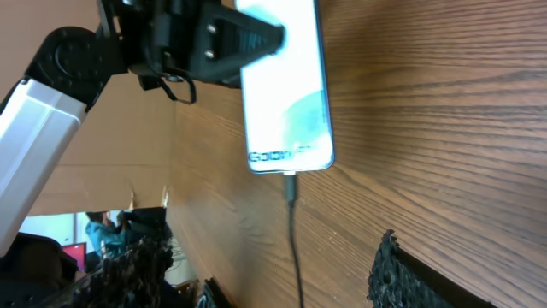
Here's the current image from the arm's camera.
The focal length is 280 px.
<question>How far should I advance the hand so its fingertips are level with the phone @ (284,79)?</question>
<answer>approximately 127 mm</answer>
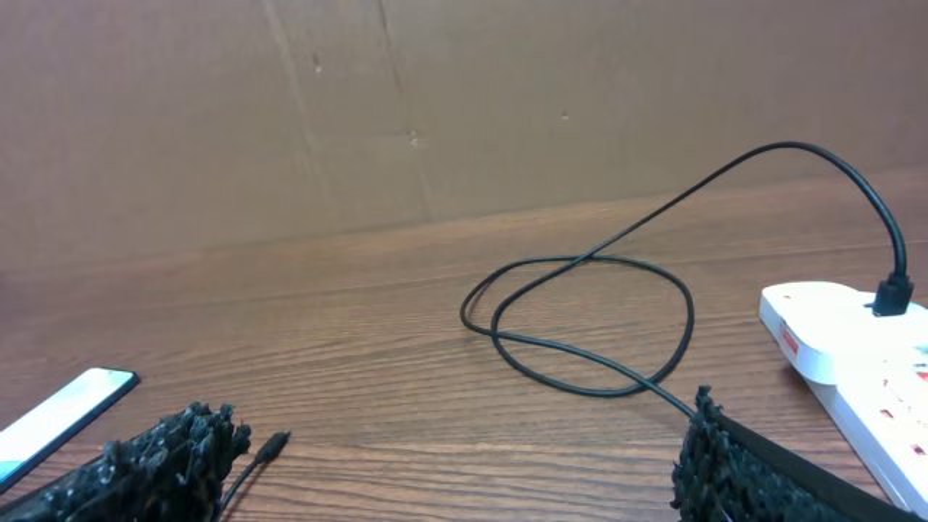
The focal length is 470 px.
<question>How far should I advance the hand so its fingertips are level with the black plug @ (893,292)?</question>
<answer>approximately 165 mm</answer>
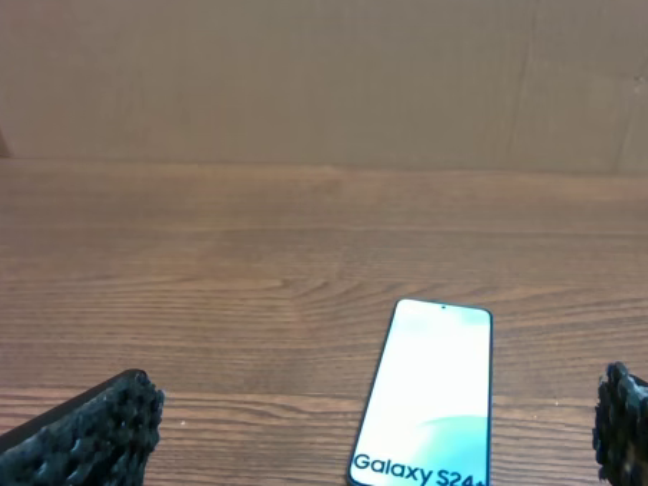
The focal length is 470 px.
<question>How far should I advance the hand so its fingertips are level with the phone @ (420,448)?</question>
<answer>approximately 108 mm</answer>
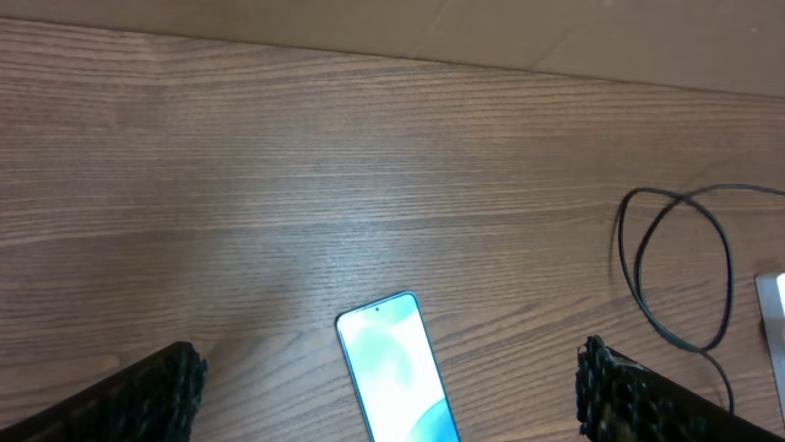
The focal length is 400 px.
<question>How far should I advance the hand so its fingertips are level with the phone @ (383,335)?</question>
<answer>approximately 197 mm</answer>
